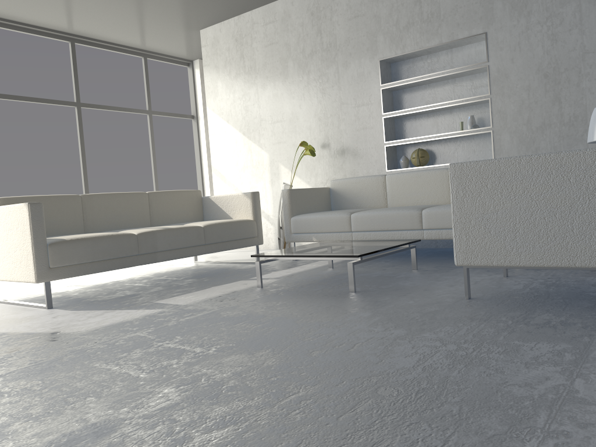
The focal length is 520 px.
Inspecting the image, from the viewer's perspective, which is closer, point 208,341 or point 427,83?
point 208,341

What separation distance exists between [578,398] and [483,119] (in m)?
3.47

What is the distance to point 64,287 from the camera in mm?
3710

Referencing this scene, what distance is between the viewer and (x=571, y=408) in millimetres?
1097

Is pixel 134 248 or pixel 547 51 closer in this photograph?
pixel 134 248

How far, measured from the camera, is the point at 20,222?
2.83m

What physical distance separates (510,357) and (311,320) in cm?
83

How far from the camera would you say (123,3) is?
4929 mm

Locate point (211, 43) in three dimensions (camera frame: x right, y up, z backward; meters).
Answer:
(-0.96, 2.00, -5.75)

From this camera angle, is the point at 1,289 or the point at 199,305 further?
the point at 1,289

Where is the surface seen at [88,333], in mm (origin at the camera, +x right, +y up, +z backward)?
(-876, -462, -2161)

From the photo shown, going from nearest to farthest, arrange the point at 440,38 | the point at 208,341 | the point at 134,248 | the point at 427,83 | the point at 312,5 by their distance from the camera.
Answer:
the point at 208,341 → the point at 134,248 → the point at 440,38 → the point at 427,83 → the point at 312,5

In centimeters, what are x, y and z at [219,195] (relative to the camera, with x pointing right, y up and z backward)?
(-67, 24, -442)

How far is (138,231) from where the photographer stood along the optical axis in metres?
3.34

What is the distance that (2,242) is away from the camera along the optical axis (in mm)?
2987

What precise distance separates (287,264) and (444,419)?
296cm

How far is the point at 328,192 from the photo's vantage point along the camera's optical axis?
4.67 meters

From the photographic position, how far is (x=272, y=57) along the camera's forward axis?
17.2 feet

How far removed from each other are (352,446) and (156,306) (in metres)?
1.86

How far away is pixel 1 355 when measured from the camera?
1.92 metres

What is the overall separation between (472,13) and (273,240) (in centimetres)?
281

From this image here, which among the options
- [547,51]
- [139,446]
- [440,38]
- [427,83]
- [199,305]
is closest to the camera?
[139,446]

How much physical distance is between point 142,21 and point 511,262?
4771 mm
